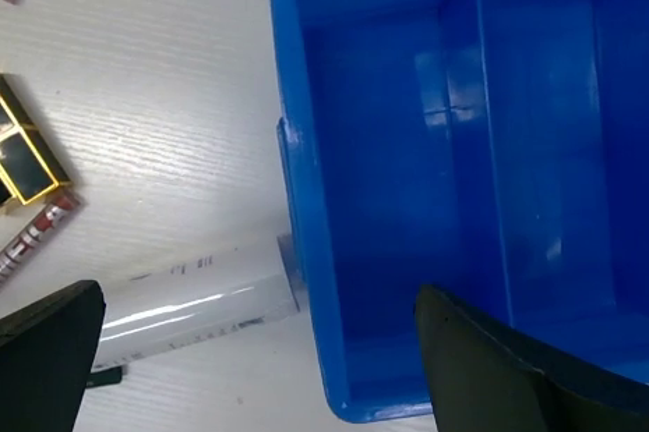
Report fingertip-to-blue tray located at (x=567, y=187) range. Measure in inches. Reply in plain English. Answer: Looks like 9.2 in.
